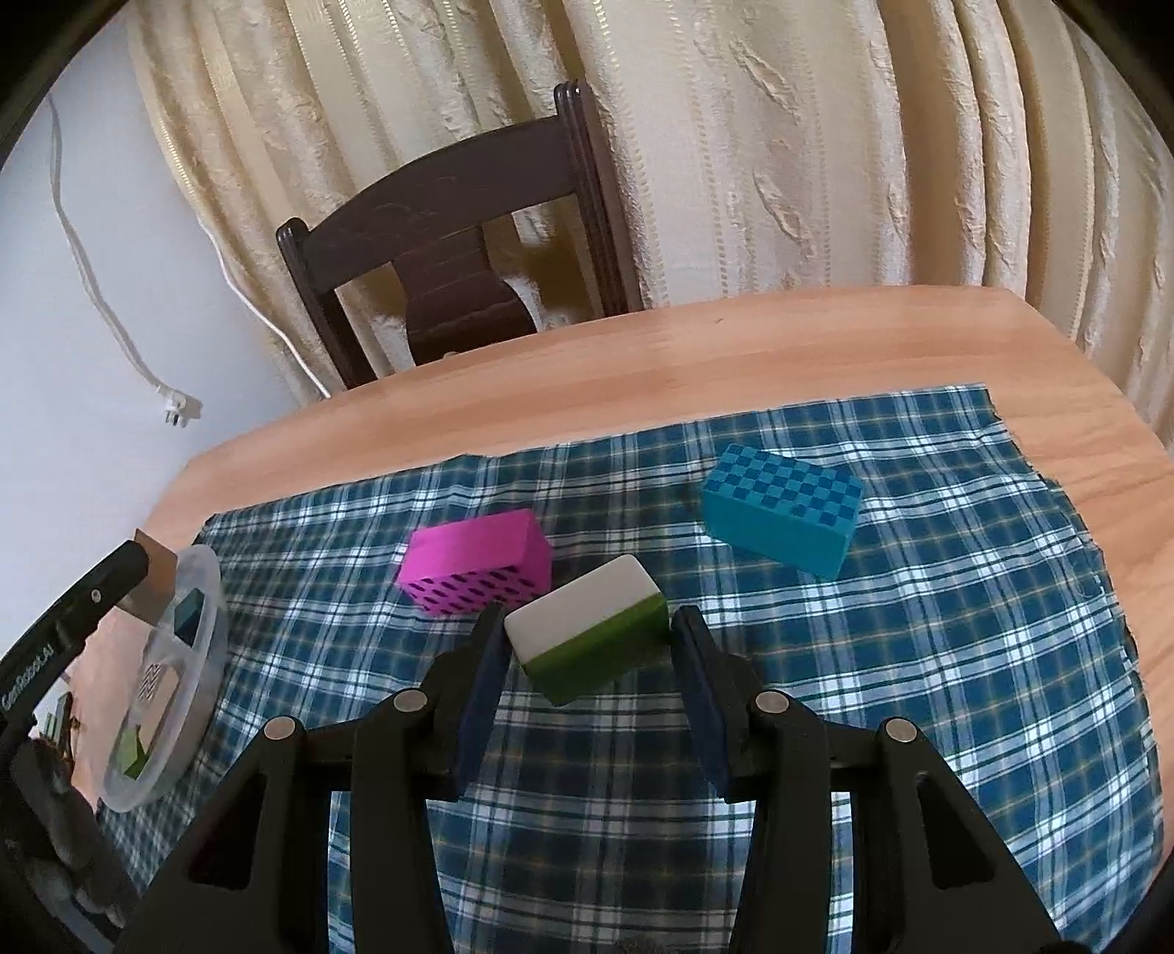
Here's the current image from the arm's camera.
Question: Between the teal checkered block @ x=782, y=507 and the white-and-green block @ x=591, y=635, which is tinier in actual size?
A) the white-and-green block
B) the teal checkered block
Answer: A) the white-and-green block

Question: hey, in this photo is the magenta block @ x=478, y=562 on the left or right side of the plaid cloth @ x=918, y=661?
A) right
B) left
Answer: B) left

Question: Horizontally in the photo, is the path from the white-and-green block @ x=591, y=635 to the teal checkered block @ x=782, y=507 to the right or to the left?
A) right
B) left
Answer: A) right

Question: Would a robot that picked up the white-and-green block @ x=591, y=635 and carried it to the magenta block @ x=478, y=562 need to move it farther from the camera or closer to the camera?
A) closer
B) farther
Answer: B) farther

